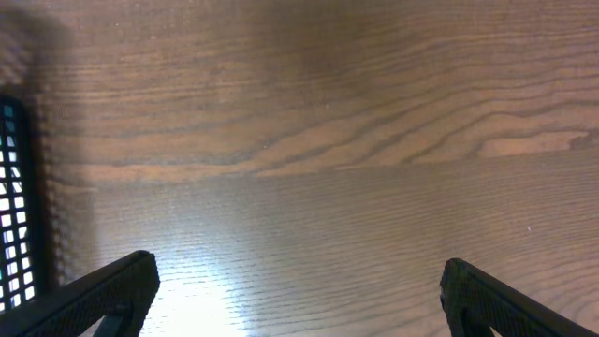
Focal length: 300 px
From the viewpoint of this photo, the spot at (403, 298) is 29.5 centimeters away.
The spot at (548, 250) is at a depth of 30.9 centimeters.
Depth-wise, the spot at (571, 180) exceeds the spot at (65, 273) by 4.3 centimeters.
The picture puts the spot at (455, 300) at a depth of 8.8 centimeters.
Seen from the camera, the spot at (243, 49) lies at a depth of 28.2 centimeters.
